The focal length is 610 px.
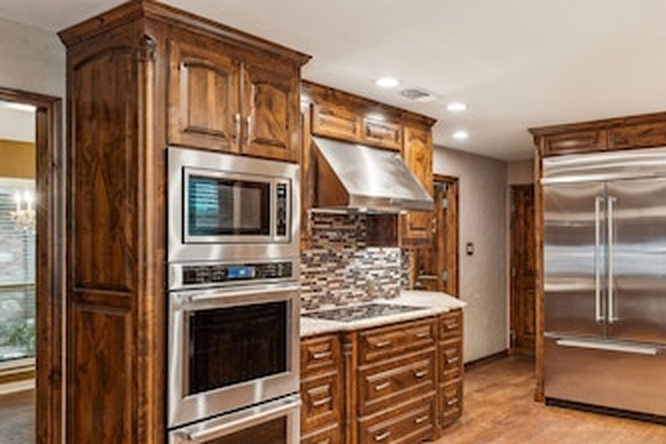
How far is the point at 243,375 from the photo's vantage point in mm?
2888

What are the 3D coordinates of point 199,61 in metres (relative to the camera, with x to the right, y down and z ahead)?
(-0.58, -0.71, 2.80)

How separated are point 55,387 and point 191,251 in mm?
987

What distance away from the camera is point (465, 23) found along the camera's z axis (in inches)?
108

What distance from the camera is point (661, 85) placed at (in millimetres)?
3662

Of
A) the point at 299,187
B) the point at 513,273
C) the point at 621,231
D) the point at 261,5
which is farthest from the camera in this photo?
the point at 513,273

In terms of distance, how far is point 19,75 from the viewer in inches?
115

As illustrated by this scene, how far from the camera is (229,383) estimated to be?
283cm

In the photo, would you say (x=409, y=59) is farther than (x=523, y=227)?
No

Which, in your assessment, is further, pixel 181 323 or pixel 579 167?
pixel 579 167

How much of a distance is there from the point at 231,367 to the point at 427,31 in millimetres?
1813

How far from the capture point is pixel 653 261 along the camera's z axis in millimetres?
4424

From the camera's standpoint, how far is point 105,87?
9.23 feet

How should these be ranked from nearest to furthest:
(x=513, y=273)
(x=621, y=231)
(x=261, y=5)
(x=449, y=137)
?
(x=261, y=5)
(x=621, y=231)
(x=449, y=137)
(x=513, y=273)

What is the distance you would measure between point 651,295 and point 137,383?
3743mm

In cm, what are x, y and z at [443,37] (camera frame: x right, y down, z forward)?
(55, -90, 294)

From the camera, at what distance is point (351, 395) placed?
3.52 meters

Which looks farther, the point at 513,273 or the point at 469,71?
the point at 513,273

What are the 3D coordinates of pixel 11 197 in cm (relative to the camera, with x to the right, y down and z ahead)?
(-300, -23, 614)

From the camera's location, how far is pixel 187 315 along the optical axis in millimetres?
2663

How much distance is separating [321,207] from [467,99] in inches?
51.2

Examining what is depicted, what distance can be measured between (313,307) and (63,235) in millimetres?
1762

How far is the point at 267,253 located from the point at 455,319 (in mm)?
1959
